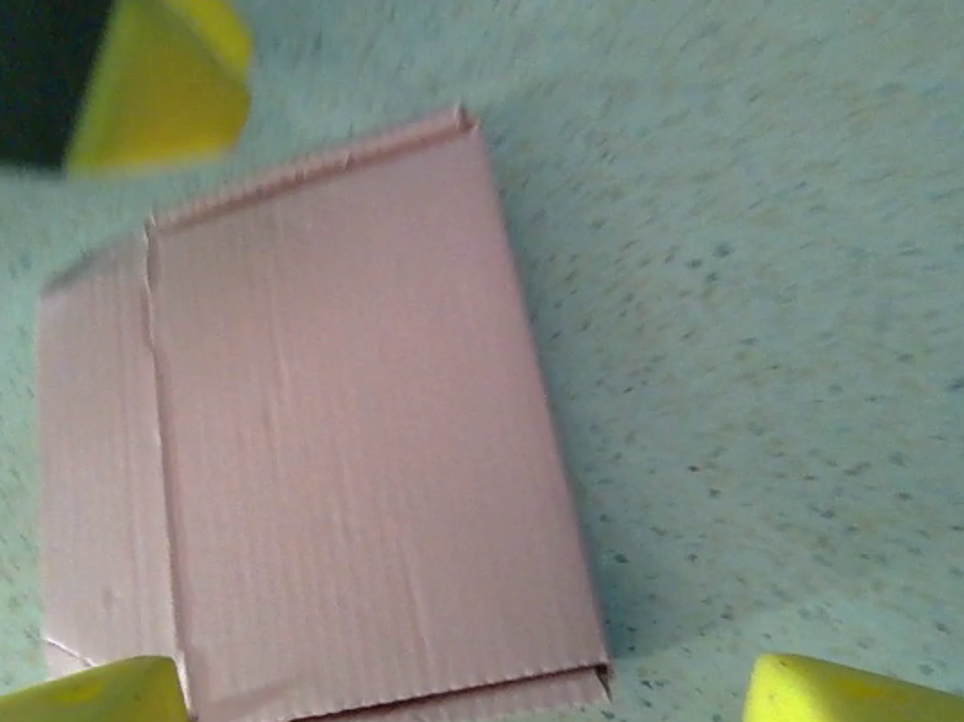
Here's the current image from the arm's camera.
what's the forward distance to the paper box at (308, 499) from the fingertips along the gripper's pointing direction
Report lengths in inches. Just the number.
Answer:
3.2
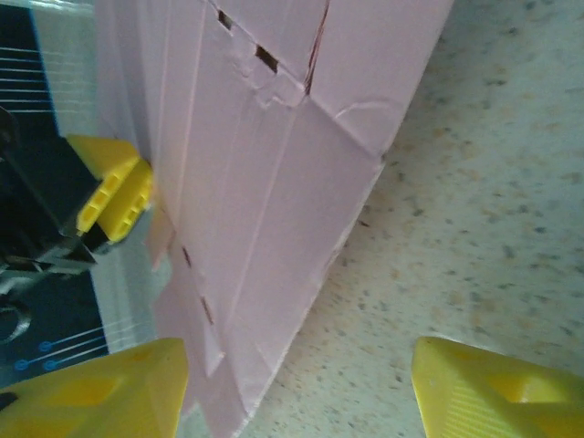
what's the forward distance to the paper box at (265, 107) from the fingertips along the gripper's pointing direction
Report lengths in inches. Just the number.
Answer:
3.3
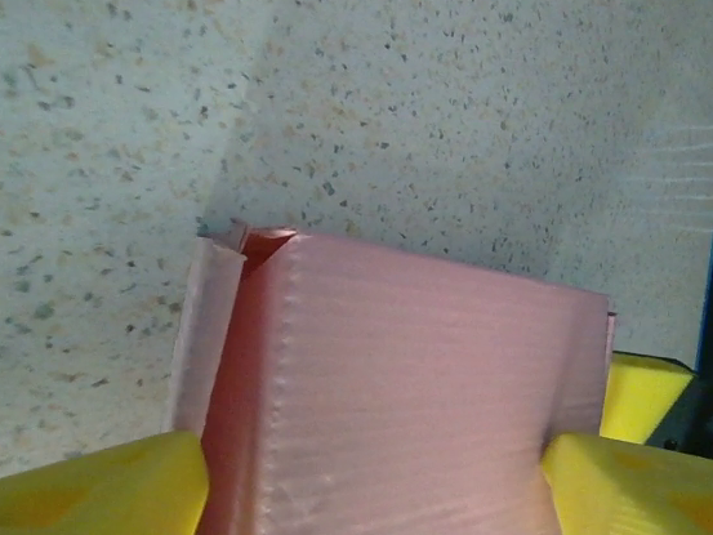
what's the forward distance to the pink box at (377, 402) from the fingertips along the gripper's pointing direction
Report lengths in inches. Just the number.
Answer:
1.1
